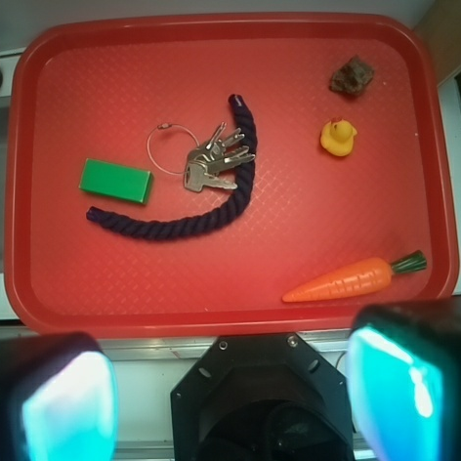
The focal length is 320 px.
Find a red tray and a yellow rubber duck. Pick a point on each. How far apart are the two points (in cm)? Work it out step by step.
Red tray: at (221, 303), depth ≈ 29.3 cm
Yellow rubber duck: at (338, 139), depth ≈ 29.3 cm
Difference across the image ≈ 18.5 cm
Depth difference = 29.3 − 29.3 = 0.0 cm
Total distance = √(difference across the image² + depth difference²) = √(18.5² + 0.0²) = 18.5 cm
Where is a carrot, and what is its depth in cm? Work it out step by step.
Pixel: (344, 282)
Edges: (283, 300), (426, 259)
Apparent span = √((426 − 283)² + (300 − 259)²) = 149 px
Actual span ≈ 12.8 cm
Distance = focal length × actual span ÷ apparent span = 320 × 12.8 ÷ 149 = 27.5 cm
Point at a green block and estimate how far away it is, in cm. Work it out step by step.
Pixel: (116, 182)
Edges: (82, 174), (149, 189)
Apparent span = √((149 − 82)² + (189 − 174)²) = 69 px
Actual span ≈ 6.4 cm
Distance = focal length × actual span ÷ apparent span = 320 × 6.4 ÷ 69 = 29.7 cm
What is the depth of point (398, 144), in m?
0.311
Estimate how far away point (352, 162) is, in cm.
30.8
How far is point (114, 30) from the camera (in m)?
0.299
